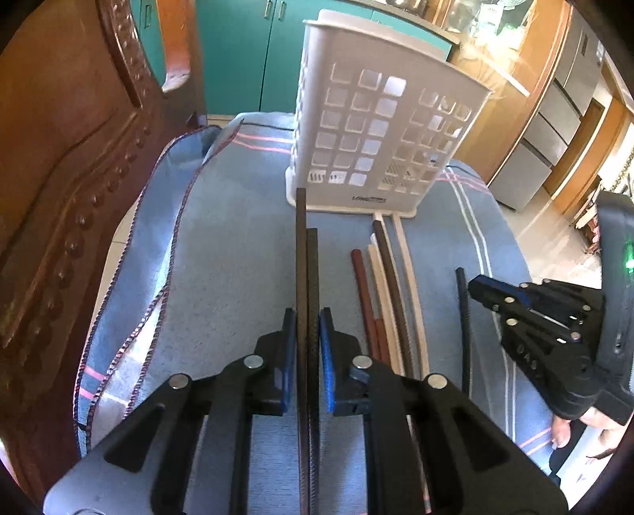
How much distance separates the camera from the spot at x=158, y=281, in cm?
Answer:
15.2
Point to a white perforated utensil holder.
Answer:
x=373, y=131
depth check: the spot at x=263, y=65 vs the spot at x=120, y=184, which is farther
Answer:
spot at x=263, y=65
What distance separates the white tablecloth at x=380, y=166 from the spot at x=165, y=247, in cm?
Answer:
Not in view
